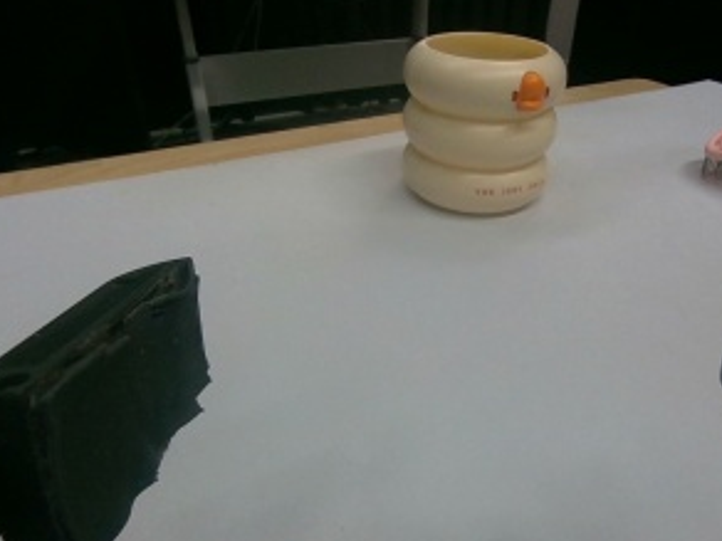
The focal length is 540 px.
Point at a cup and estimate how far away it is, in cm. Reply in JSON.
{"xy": [485, 119], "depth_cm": 32.0}
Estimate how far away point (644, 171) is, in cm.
43.0
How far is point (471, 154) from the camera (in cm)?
33.0
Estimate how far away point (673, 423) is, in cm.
22.0
